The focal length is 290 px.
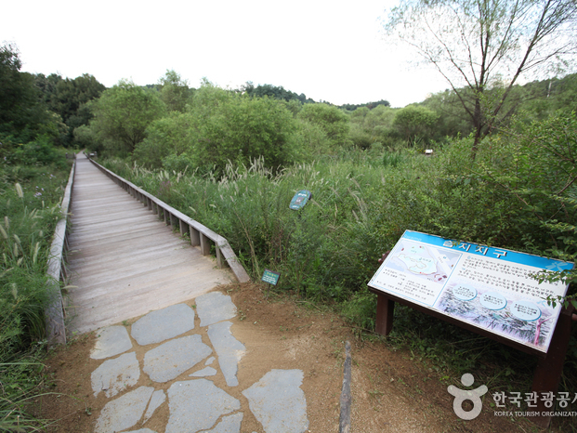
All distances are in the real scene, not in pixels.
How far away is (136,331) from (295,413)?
177 centimetres

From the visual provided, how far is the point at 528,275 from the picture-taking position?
1.80 m

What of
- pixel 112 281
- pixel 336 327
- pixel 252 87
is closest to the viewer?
pixel 336 327

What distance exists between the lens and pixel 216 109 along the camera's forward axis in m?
11.5

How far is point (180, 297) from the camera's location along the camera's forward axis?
3.34 metres

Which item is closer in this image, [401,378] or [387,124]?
[401,378]

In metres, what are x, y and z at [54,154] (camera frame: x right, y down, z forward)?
(-15.16, -4.01, 17.98)

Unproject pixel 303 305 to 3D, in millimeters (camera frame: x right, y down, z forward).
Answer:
(153, 939, 3072)

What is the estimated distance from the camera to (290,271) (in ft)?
11.3

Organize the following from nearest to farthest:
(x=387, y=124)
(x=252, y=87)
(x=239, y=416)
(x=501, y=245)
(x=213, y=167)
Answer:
1. (x=239, y=416)
2. (x=501, y=245)
3. (x=213, y=167)
4. (x=387, y=124)
5. (x=252, y=87)

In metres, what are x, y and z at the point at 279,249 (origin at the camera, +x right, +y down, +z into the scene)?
(-0.13, 0.43, 3.78)

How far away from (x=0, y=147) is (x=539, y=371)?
19365 mm

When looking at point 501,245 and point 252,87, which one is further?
point 252,87

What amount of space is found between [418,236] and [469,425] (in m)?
1.25

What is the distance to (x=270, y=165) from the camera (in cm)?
1000

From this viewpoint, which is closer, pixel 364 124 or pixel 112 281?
pixel 112 281

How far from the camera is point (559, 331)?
1655mm

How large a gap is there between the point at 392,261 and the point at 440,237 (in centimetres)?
42

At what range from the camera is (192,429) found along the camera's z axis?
1764 mm

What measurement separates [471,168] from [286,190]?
2.88 meters

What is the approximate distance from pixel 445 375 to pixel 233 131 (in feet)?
28.9

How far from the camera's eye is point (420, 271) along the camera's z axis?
216cm

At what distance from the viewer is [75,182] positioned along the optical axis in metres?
14.6
